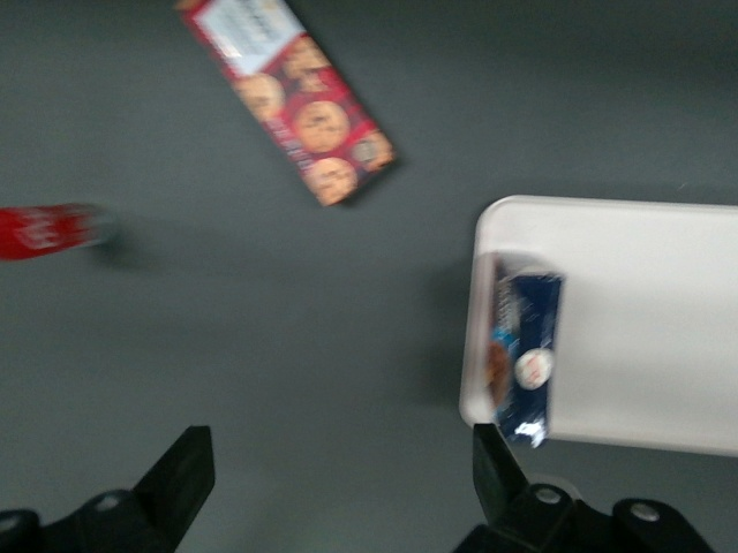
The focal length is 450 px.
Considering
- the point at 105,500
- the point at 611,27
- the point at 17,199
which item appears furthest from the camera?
the point at 17,199

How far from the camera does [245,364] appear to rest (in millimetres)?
522

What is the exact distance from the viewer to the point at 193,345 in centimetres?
52.1

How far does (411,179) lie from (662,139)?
24.4cm

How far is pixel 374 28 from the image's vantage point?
16.87 inches

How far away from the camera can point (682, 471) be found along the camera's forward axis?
1.609ft

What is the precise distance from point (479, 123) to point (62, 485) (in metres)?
0.677

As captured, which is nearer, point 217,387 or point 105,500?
point 105,500

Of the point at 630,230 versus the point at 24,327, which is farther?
the point at 24,327

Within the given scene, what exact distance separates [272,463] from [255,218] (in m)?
0.302

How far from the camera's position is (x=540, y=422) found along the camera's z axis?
1.264 feet

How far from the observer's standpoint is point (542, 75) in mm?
427

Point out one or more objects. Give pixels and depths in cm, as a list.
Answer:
- cookie box (311, 113): 42.7 cm
- tray (646, 310): 46.0 cm

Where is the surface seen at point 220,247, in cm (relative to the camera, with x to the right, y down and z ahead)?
(-16.7, -3.9, 49.2)

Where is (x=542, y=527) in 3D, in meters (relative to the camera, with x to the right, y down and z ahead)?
(0.035, 0.051, 0.092)

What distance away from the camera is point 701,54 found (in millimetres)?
410

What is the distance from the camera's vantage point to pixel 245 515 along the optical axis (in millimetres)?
573

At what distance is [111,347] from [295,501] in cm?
29.5
